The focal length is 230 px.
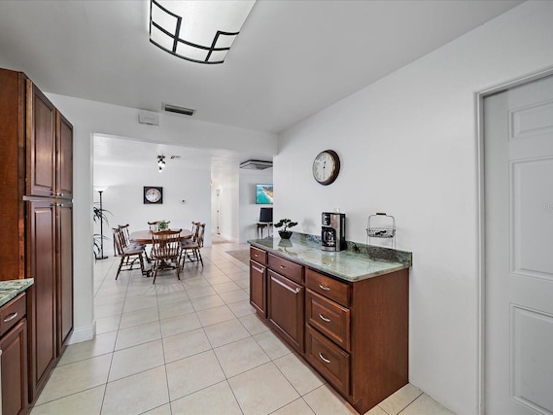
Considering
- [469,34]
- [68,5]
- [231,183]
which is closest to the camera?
[68,5]

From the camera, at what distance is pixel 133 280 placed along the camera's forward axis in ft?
13.5

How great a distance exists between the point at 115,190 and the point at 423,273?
7379 mm

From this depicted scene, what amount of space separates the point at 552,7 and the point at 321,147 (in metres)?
1.74

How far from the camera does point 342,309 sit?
5.14 ft

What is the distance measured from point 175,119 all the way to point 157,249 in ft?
8.38

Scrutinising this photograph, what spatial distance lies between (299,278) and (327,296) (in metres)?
0.33

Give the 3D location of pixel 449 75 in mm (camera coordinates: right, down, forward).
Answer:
(1164, -894, 1582)

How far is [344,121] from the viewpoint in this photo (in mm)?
2367

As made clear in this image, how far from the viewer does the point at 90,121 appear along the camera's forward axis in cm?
229

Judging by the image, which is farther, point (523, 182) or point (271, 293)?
point (271, 293)

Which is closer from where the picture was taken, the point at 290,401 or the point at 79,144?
the point at 290,401

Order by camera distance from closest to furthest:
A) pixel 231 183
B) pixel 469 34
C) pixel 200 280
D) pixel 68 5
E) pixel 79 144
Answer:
pixel 68 5 < pixel 469 34 < pixel 79 144 < pixel 200 280 < pixel 231 183

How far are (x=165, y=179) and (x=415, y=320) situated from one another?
7.10 m

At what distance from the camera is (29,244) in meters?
1.39

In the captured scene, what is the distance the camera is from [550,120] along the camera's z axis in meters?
1.27

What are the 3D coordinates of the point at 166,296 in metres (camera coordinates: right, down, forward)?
(-1.65, 1.34, 3.36)

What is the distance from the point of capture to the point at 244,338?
7.63 ft

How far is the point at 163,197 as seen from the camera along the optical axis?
22.8ft

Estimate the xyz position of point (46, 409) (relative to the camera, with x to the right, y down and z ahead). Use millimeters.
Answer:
(-1536, 1345, 1467)

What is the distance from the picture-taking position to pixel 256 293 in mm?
2701

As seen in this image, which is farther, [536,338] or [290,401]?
[290,401]

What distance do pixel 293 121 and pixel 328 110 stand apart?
1.84ft
